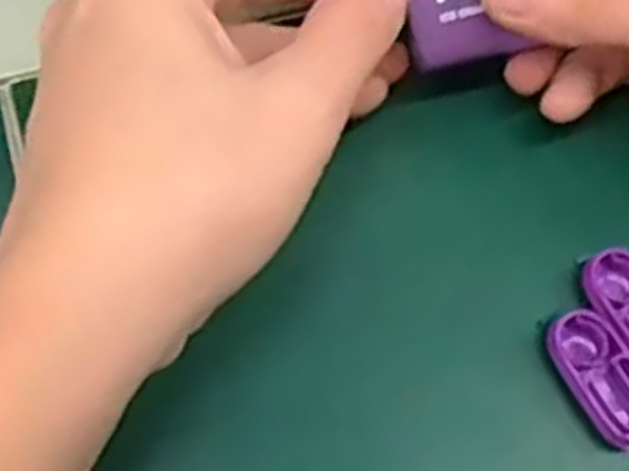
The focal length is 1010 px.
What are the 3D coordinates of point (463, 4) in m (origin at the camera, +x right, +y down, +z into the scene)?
(0.035, -0.055, 0.241)

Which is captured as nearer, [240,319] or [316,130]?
[316,130]

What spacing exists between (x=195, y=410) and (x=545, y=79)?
0.121 m

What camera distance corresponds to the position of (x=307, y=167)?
0.198 metres

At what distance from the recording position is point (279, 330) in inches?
10.57

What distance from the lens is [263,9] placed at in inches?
10.06

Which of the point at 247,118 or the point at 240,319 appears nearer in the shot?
the point at 247,118

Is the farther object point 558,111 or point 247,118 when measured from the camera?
point 558,111

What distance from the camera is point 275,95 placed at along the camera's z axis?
194mm

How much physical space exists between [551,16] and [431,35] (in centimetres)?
2.9

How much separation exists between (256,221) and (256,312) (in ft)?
0.257

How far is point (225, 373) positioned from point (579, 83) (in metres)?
0.115

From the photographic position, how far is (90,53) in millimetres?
201

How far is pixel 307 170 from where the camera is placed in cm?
19.9

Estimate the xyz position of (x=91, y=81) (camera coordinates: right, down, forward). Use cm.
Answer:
(-4.5, -3.1, 19.9)

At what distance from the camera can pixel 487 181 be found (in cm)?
27.7

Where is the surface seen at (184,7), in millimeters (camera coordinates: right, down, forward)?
(-26, -46, 201)

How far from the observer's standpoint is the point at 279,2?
25.8 cm

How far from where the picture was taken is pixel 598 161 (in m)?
0.272

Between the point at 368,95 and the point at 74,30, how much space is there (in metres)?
0.084
